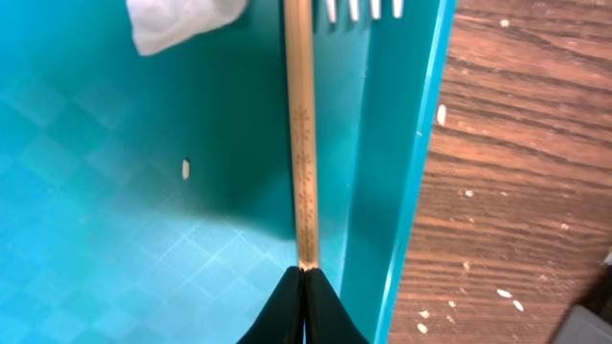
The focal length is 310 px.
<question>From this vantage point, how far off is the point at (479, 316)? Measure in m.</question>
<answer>0.145</answer>
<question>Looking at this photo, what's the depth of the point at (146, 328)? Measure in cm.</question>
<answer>11.5</answer>
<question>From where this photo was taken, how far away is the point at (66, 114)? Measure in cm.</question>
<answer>8.5</answer>
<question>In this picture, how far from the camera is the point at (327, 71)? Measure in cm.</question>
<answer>9.2</answer>
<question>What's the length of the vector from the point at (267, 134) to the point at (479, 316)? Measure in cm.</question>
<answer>13.3</answer>
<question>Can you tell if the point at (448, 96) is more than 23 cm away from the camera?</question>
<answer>No</answer>
